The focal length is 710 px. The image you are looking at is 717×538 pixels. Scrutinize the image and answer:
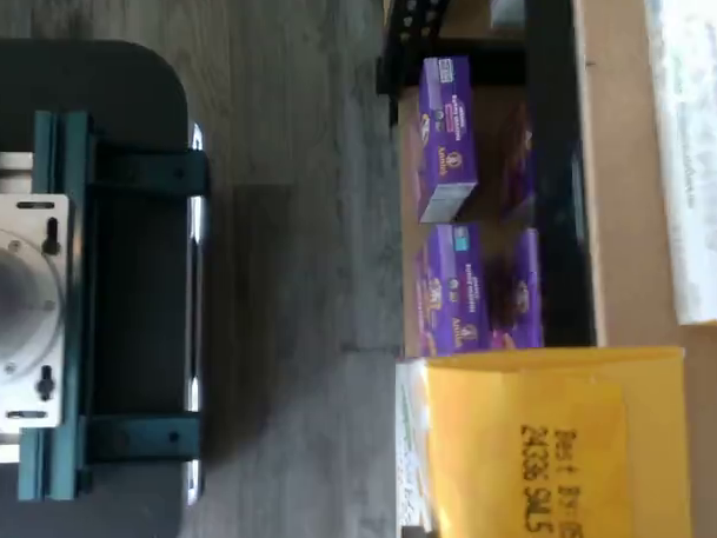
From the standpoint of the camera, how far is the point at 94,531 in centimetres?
62.3

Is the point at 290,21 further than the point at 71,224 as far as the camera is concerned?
Yes

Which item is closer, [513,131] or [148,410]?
[148,410]

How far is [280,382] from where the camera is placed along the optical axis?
972 mm

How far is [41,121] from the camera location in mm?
620

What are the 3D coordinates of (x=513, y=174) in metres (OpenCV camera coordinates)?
(0.192, -0.116, 0.876)

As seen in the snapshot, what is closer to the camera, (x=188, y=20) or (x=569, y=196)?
(x=569, y=196)

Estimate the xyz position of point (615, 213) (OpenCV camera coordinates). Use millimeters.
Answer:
(101, -22, 281)

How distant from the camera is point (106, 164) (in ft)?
2.123

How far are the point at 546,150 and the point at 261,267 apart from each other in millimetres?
706

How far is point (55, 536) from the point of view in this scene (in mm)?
621

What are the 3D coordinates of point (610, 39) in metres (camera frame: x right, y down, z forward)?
(0.103, -0.094, 0.293)

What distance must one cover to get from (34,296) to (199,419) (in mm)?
169

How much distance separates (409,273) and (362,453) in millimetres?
254

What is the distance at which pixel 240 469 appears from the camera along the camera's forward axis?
3.116 ft

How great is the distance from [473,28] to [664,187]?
0.760 meters

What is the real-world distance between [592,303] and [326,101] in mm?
817

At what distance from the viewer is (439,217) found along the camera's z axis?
0.910 meters

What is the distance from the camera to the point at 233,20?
3.486ft

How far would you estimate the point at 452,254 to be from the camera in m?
0.734

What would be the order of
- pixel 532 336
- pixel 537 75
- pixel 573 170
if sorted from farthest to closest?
pixel 532 336
pixel 537 75
pixel 573 170

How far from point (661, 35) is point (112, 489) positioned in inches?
22.10

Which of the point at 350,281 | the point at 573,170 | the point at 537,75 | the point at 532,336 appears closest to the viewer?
the point at 573,170
